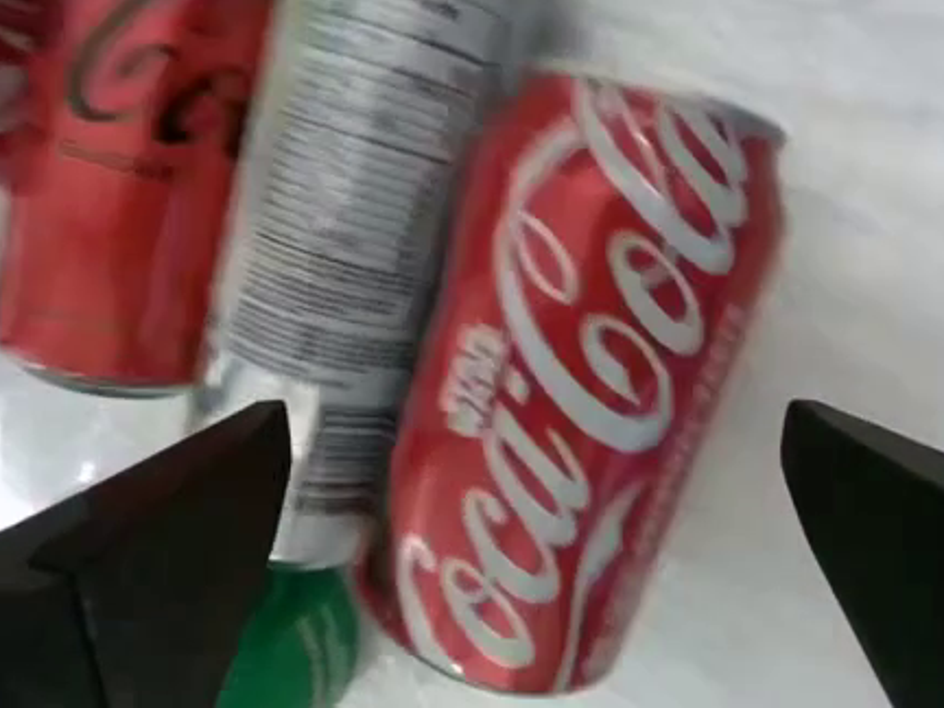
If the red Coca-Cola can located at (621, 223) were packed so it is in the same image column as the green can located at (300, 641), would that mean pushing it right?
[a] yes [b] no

b

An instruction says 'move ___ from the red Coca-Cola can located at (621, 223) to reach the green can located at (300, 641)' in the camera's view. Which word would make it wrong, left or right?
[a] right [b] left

a

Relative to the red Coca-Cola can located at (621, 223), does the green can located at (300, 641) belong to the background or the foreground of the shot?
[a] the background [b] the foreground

a

